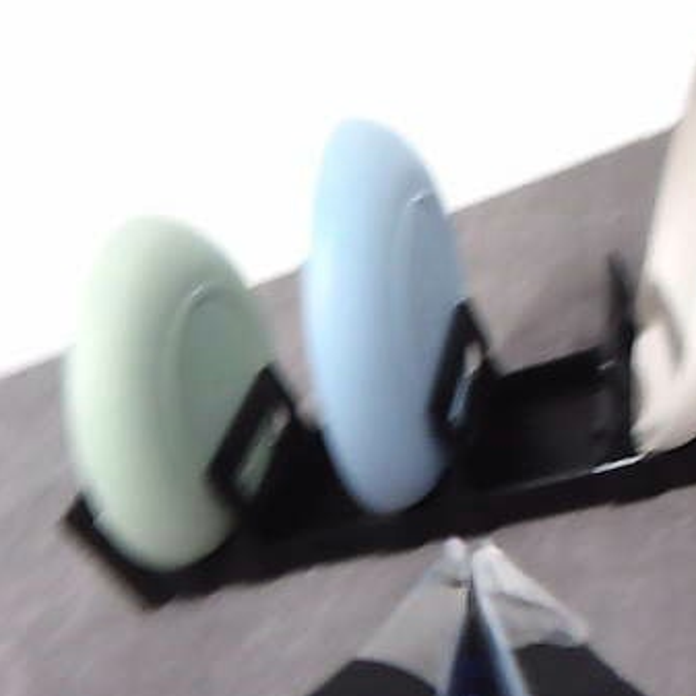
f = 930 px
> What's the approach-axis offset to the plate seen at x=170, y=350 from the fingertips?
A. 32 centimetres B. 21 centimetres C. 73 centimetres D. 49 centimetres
A
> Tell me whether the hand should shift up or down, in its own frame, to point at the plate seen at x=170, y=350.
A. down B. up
A
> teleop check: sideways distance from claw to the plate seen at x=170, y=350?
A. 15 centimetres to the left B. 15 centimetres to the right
A
